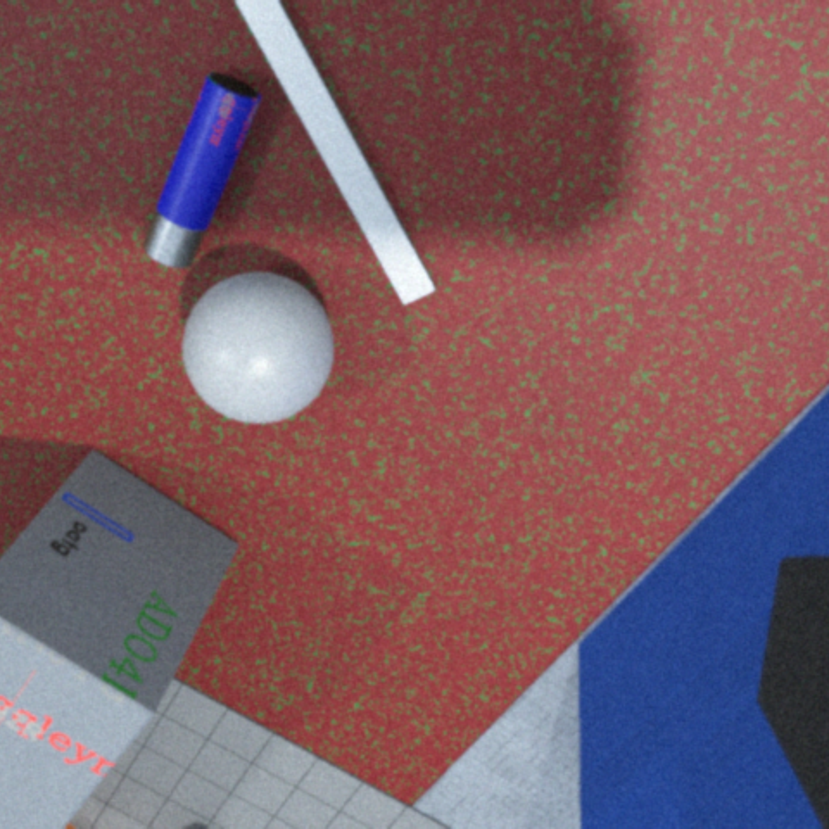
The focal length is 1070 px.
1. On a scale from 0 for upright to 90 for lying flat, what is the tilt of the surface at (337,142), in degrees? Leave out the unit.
90
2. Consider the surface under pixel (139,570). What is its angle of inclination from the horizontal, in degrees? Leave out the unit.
90
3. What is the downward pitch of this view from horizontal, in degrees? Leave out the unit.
63
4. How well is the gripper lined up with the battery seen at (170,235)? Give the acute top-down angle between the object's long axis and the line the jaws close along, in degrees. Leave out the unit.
63
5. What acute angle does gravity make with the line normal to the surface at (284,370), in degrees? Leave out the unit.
35
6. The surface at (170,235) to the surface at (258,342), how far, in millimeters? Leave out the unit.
41
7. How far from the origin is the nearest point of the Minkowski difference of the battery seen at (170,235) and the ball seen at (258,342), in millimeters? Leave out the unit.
10
